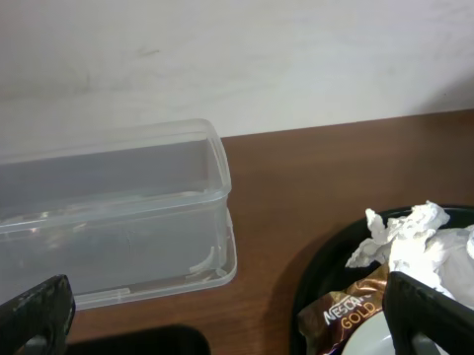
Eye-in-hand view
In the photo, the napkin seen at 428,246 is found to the right of the gripper.
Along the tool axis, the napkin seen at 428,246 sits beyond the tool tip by 16 cm.
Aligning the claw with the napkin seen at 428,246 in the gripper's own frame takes 18 cm right and 11 cm down.
